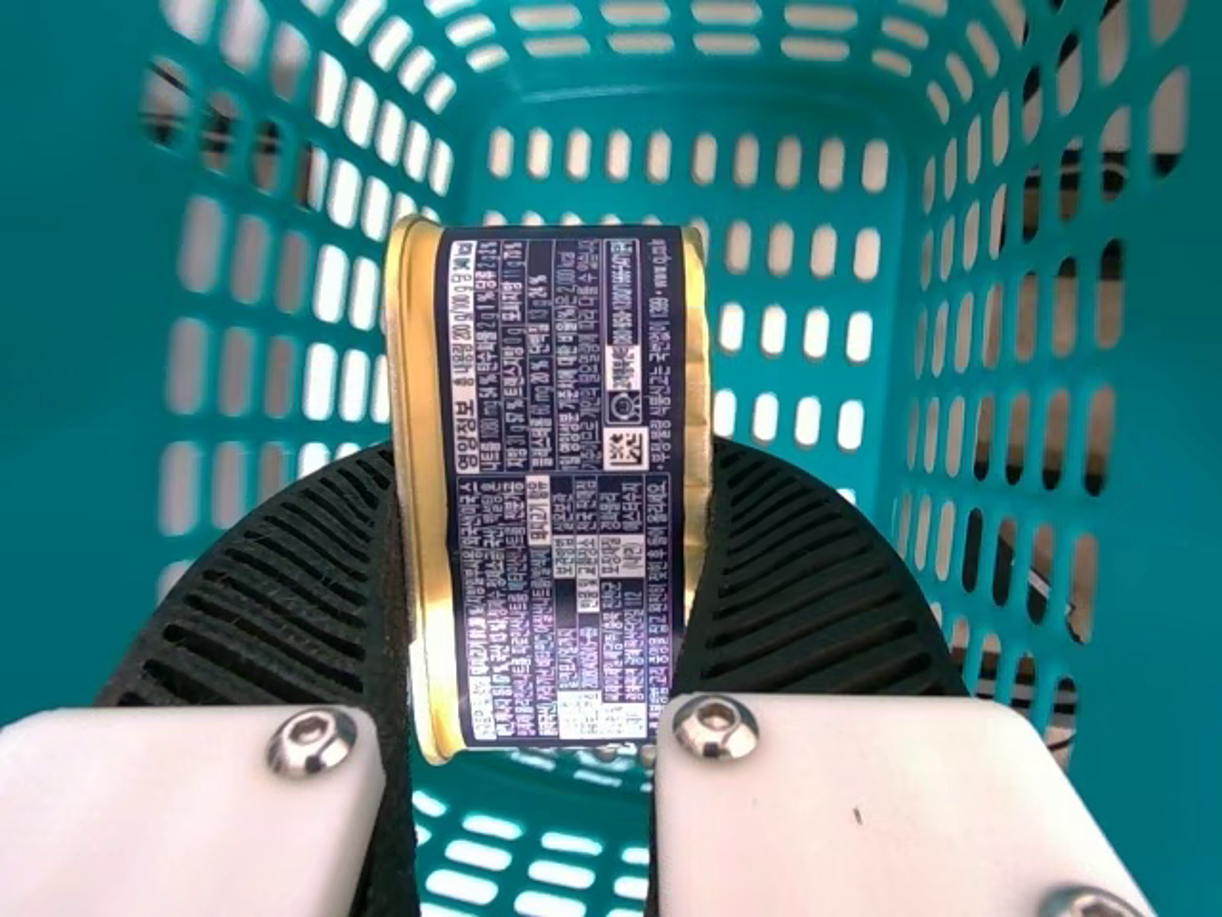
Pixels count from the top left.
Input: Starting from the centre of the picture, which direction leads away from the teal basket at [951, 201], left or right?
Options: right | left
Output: left
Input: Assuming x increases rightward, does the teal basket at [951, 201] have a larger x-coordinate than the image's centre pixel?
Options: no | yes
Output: yes
